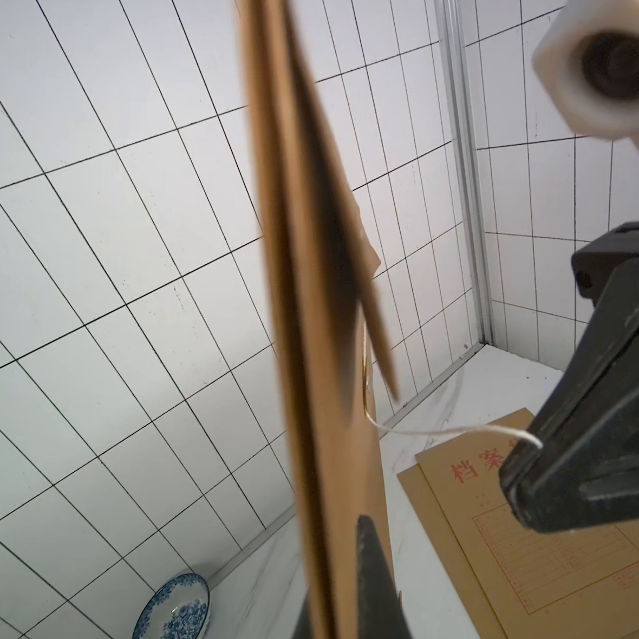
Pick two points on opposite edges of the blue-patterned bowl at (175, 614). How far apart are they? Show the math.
True size ≈ 10.2 cm
Edge pixels: (143, 611), (209, 611)
Apparent size = 209 - 143 = 66 px
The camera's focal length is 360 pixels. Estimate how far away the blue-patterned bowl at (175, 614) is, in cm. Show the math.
Distance from the camera = focal length · true size / apparent size = 360 · 10.2 / 66 = 55.6 cm
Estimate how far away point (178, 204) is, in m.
0.479
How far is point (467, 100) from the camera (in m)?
0.689
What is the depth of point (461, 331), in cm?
88.7
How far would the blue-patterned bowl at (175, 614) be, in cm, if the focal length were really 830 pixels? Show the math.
Distance from the camera = focal length · true size / apparent size = 830 · 10.2 / 66 = 128.3 cm
